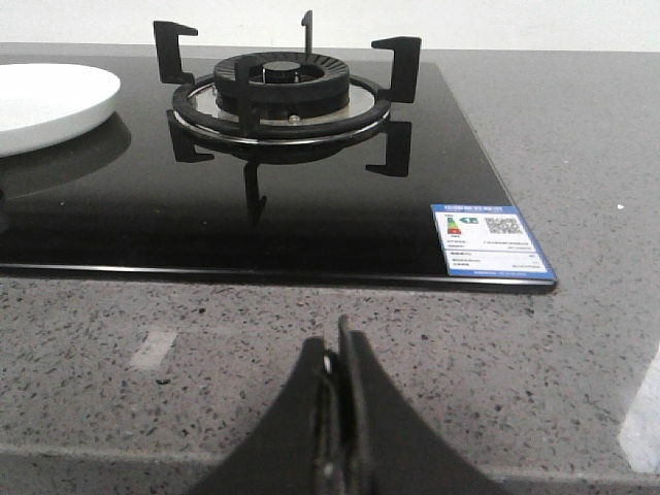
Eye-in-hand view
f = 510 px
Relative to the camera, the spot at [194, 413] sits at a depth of 169mm.
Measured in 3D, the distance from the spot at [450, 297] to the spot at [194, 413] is 115mm.
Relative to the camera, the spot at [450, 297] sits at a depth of 221mm.
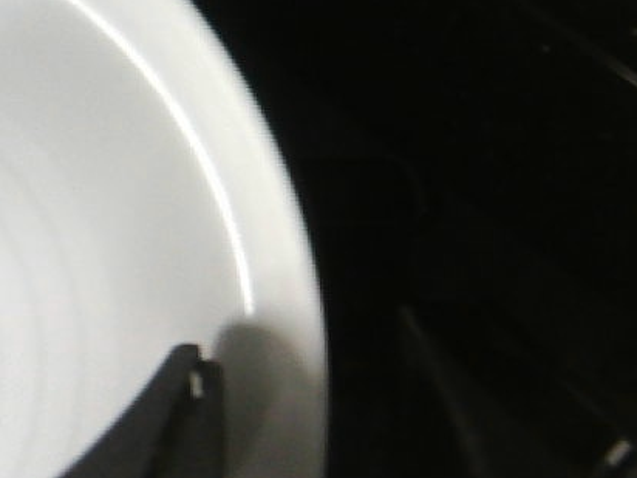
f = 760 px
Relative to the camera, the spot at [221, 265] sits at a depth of 116mm.
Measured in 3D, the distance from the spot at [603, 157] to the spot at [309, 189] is 50mm.
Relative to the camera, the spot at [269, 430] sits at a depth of 111mm.
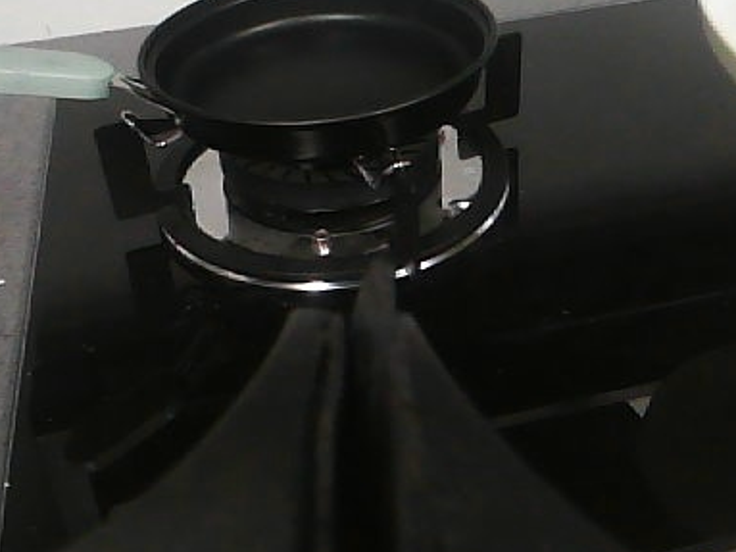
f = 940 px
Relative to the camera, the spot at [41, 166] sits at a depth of 529mm.
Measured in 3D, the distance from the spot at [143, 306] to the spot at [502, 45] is 217mm.
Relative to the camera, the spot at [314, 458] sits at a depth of 84mm.
